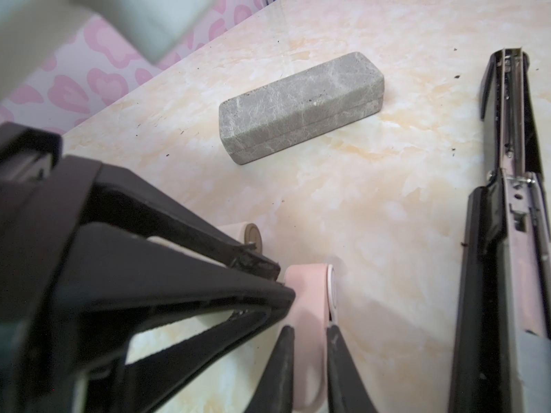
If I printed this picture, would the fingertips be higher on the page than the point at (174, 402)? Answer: yes
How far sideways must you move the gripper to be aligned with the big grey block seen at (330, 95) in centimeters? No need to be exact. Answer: 2 centimetres right
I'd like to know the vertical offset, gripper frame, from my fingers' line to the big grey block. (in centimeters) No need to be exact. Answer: 8 centimetres up
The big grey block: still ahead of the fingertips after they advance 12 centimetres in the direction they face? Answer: yes
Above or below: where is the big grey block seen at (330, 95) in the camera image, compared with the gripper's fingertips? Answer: above
